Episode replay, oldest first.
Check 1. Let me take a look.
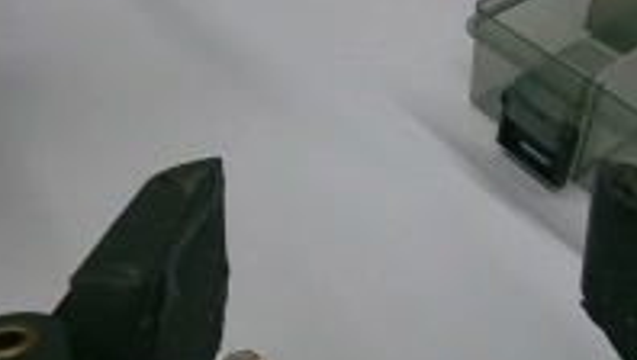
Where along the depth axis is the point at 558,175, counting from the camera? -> 211 millimeters
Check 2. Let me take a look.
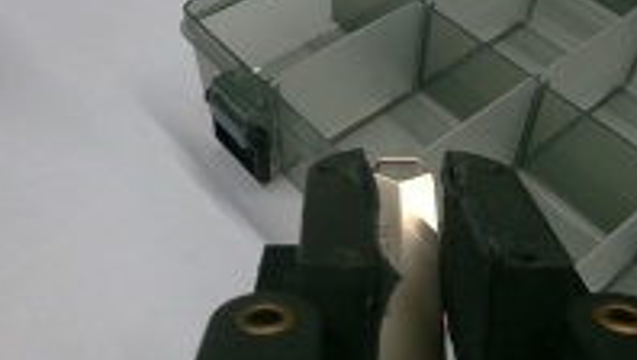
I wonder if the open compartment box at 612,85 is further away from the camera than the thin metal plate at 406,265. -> yep
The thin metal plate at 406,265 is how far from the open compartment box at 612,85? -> 187 millimeters
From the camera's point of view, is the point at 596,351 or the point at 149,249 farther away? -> the point at 149,249
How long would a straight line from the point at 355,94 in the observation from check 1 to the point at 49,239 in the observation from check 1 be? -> 115 millimeters
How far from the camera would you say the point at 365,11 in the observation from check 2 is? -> 258 millimeters
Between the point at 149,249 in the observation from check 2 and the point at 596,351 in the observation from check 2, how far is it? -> 173 millimeters
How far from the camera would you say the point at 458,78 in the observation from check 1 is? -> 259 millimeters
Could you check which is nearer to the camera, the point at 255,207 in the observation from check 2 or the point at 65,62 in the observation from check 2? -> the point at 255,207 in the observation from check 2
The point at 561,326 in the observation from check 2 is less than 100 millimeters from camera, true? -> yep
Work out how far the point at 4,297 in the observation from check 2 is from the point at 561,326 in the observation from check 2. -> 181 millimeters
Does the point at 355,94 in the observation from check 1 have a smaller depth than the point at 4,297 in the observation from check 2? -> nope
